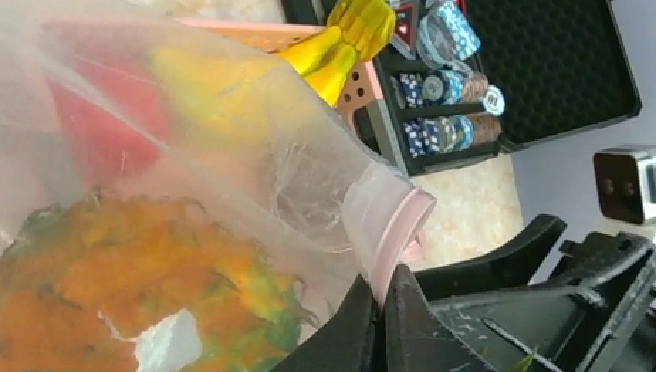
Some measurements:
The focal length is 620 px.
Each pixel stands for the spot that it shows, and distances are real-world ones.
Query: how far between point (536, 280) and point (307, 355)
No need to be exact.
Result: 0.45 m
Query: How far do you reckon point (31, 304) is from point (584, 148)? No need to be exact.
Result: 0.81 m
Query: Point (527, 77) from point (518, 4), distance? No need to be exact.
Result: 0.10 m
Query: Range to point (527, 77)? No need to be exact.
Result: 0.77 m
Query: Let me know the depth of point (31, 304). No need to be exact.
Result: 0.21 m
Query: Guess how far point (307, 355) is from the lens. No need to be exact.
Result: 0.09 m
